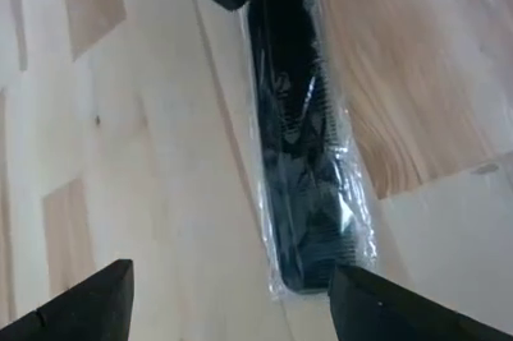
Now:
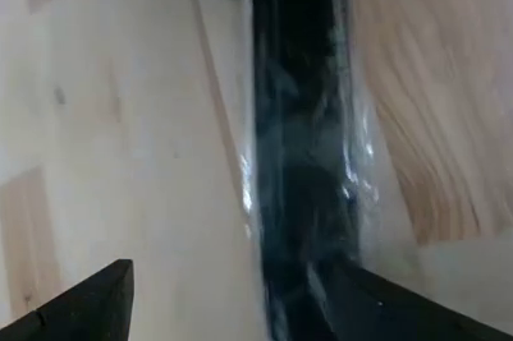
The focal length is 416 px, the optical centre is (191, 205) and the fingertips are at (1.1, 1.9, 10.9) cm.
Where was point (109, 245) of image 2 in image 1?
[137, 236]
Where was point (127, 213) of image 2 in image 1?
[152, 209]
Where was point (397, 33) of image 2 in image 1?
[352, 48]
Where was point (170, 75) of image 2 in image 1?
[187, 94]
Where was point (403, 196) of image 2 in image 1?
[365, 163]
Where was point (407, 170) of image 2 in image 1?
[366, 145]
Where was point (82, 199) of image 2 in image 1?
[114, 201]
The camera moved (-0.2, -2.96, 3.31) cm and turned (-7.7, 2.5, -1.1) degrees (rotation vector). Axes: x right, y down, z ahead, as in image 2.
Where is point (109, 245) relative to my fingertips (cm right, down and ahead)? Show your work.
In image 1: (137, 236)
Lens distortion: small
Without the rotation = (137, 236) rotated by (7.7, -2.5, 1.1) degrees = (118, 179)
Parallax in y = 179 - 245 = -66 px
Pixels from centre = 179 - 205 = -26 px
Depth = (focal length * move down - pixels from centre * move ahead) / parallax = (416 * (-2.96) - (-26) * 3.31) / (-66) = (-1231.36 - (-86.06)) / (-66) = -1145.3 / (-66) = 17.4 cm
Right of the camera = (x - centre x) * depth / focal length = (109 - 191) * 17.4 / 416 = -3.4 cm
Down from the camera = (y - centre y) * depth / focal length = (245 - 205) * 17.4 / 416 = 1.7 cm
Offset = (right, down, depth) - fingertips = (-3.4, 1.7, 17.4) - (1.1, 1.9, 10.9) = (-4.5, -0.2, 6.5) cm
Would the fingertips close on that exact spot? no
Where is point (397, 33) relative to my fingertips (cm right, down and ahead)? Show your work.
In image 1: (352, 48)
Lens distortion: small
Without the rotation = (352, 48) rotated by (7.7, -2.5, 1.1) degrees = (344, -13)
Parallax in x = 344 - 397 = -53 px
Pixels from centre = 344 - 191 = 153 px
Depth = (focal length * move right - pixels from centre * move ahead) / parallax = (416 * (-0.2) - 153 * 3.31) / (-53) = (-83.2 - 506.43) / (-53) = -589.63 / (-53) = 11.1 cm
Right of the camera = (x - centre x) * depth / focal length = (397 - 191) * 11.1 / 416 = 5.5 cm
Down from the camera = (y - centre y) * depth / focal length = (33 - 205) * 11.1 / 416 = -4.6 cm
Offset = (right, down, depth) - fingertips = (5.5, -4.6, 11.1) - (1.1, 1.9, 10.9) = (4.4, -6.5, 0.2) cm
Would the fingertips close on that exact spot? no
